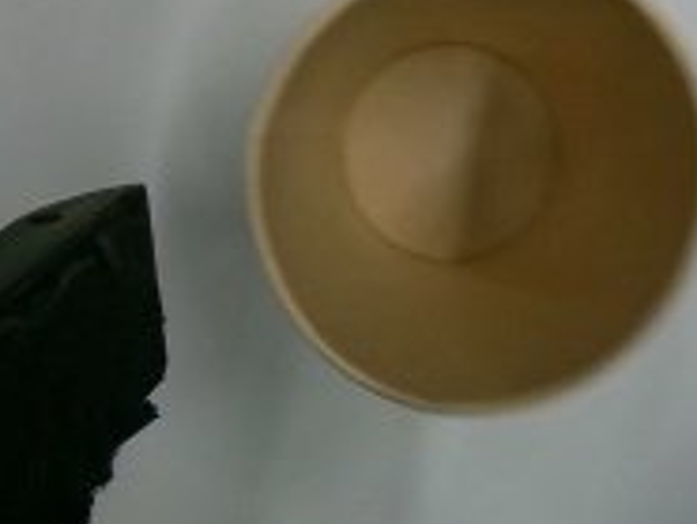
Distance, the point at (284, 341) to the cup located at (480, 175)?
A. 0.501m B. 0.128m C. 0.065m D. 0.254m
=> C
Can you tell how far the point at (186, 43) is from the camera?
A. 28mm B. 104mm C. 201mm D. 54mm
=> C
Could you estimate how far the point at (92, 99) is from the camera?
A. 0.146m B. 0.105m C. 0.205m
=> C
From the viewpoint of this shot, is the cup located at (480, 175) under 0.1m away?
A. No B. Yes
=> A
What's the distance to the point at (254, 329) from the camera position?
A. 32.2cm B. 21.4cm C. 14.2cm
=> B
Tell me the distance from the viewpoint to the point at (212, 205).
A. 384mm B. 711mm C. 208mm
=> C
